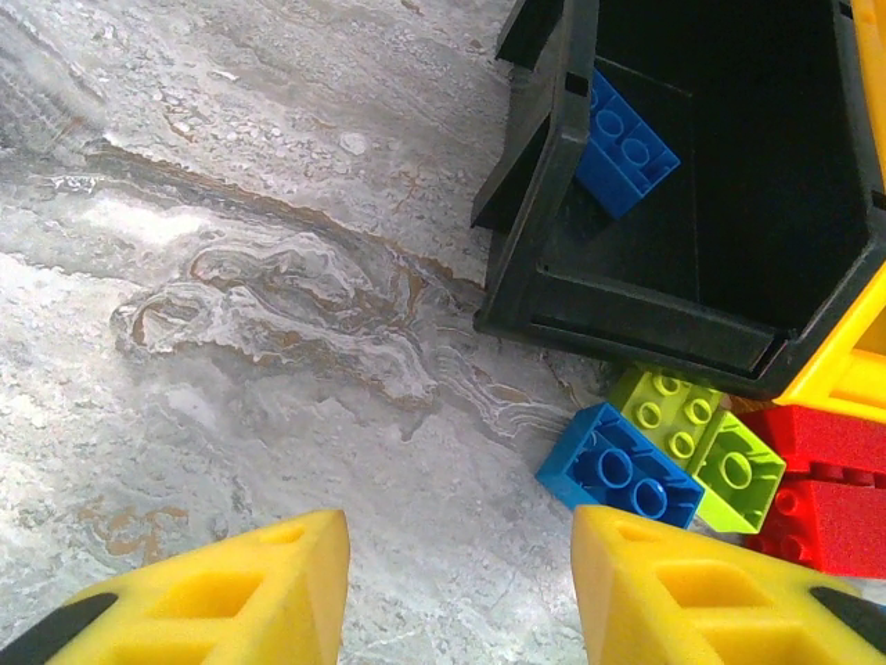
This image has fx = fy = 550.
If this photo were flipped top-to-bottom, on which side would the black bin near <721, 283> appear, right or left?
[1] left [2] right
-> [2]
Is the claim 'the black bin near <721, 283> is not on the left side of the photo' correct?
[1] no [2] yes
-> [2]
